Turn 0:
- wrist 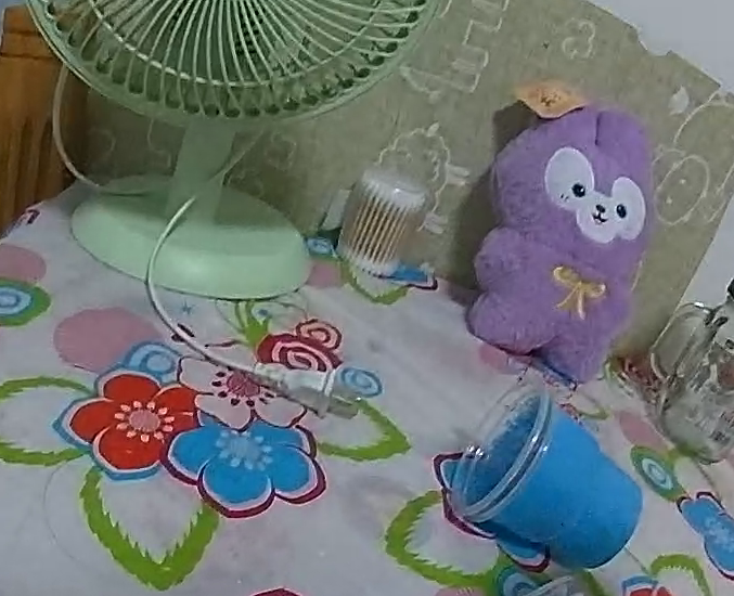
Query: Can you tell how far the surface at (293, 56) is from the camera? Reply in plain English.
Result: The surface at (293, 56) sits about 12.9 in away.
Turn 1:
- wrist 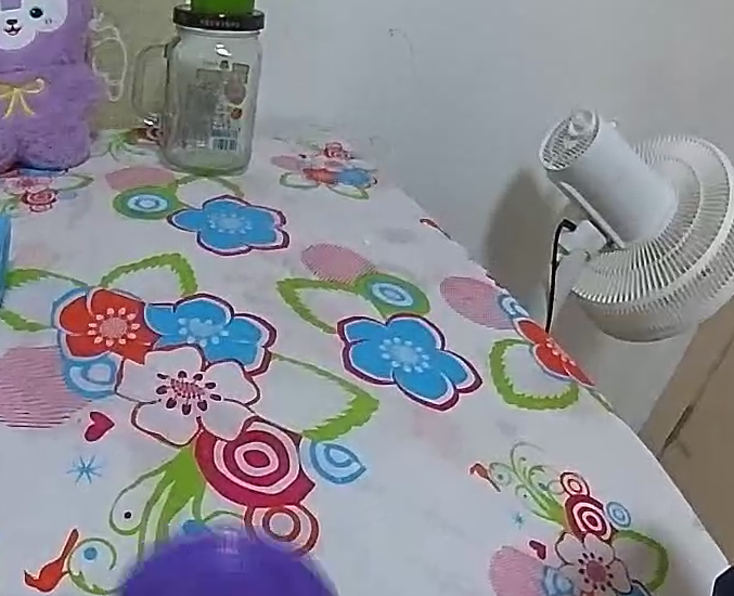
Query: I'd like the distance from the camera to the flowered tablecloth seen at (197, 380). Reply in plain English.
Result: 12.5 in.
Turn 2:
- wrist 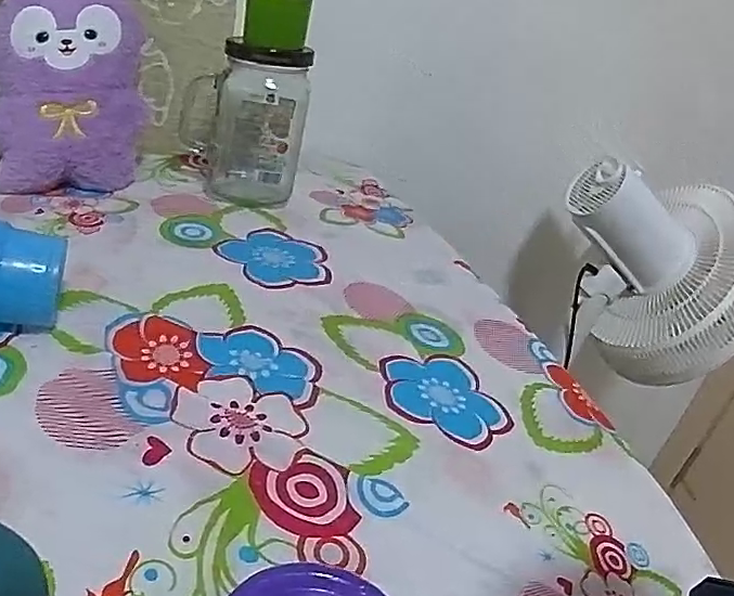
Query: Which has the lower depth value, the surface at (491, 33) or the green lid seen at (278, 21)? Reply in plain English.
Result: The green lid seen at (278, 21) is closest.
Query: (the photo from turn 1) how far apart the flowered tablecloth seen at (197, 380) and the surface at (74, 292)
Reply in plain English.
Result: 4.1 in
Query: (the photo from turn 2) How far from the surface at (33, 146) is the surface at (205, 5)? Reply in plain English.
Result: approx 8.9 in
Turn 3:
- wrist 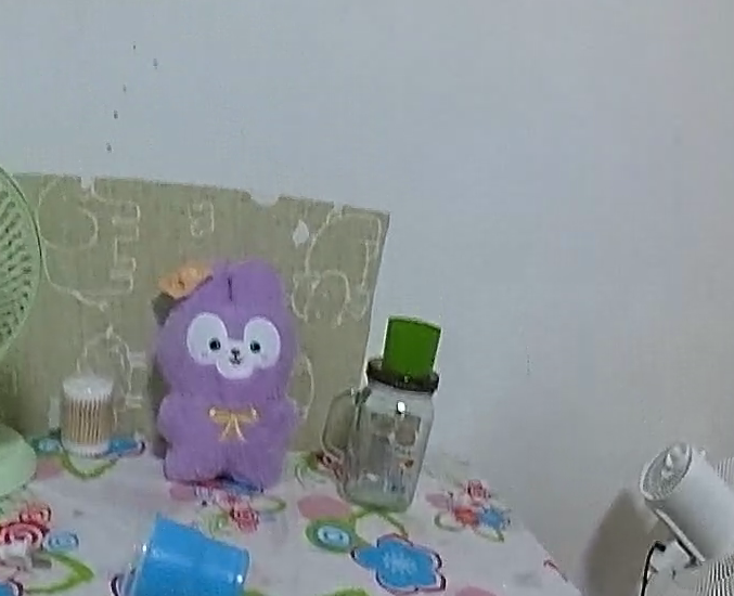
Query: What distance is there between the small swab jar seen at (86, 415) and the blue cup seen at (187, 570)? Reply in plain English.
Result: Approximately 11.4 in.
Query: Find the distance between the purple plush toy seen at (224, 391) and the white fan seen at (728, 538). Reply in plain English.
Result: Close to 26.7 in.
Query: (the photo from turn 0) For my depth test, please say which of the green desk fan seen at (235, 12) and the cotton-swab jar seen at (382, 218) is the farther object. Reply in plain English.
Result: The cotton-swab jar, by depth.
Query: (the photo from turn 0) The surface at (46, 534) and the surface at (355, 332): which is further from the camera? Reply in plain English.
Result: The more distant is the surface at (355, 332).
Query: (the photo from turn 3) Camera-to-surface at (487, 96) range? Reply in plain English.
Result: Around 29.6 in.
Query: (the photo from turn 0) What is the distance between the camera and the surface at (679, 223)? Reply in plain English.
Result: 22.9 in.
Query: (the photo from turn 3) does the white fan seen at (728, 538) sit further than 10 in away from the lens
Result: yes
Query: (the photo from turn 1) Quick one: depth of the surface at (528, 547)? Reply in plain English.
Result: The depth is 11.0 in.
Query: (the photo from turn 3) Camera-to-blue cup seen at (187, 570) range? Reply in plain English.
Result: That's 15.6 in.
